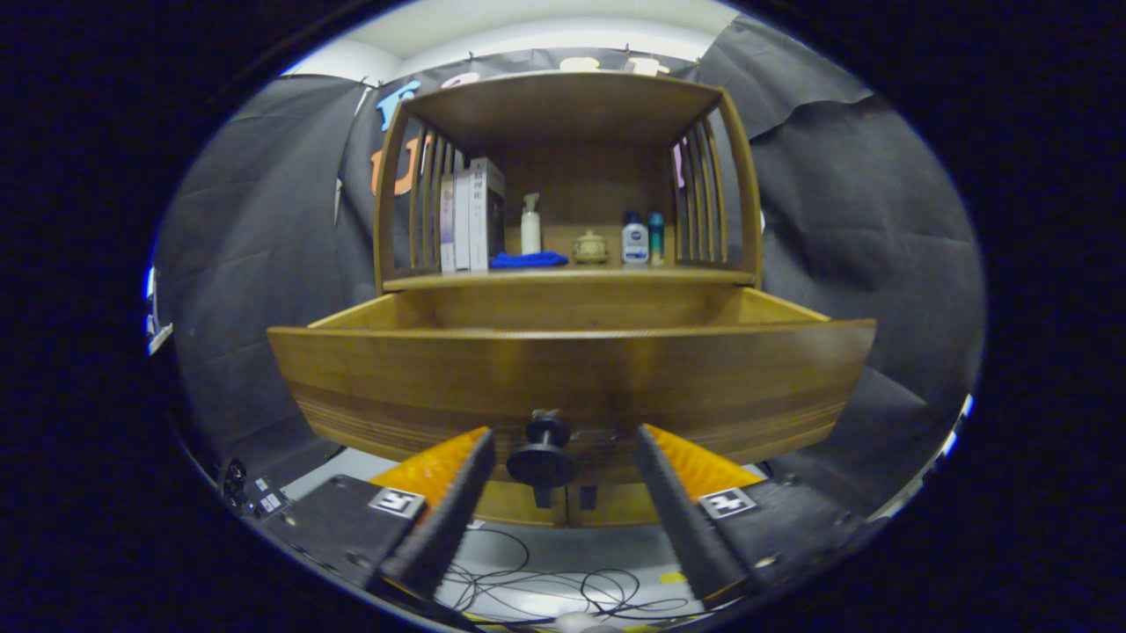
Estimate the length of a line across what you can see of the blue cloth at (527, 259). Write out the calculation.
Physical size ≈ 14.8 cm
Endpoints: (491, 261), (566, 258)
Size in the image = √((566 − 491)² + (261 − 258)²) = 75 px
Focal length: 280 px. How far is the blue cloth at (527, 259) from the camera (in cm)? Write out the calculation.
Depth = focal length × physical size ÷ size in the image = 280 × 14.8 ÷ 75 = 55.3 cm
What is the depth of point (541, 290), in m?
0.377
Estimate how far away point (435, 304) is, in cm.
38.4
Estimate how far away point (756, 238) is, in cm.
30.3
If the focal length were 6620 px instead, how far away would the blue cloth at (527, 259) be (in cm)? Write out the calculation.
Depth = focal length × physical size ÷ size in the image = 6620 × 14.8 ÷ 75 = 1306.3 cm
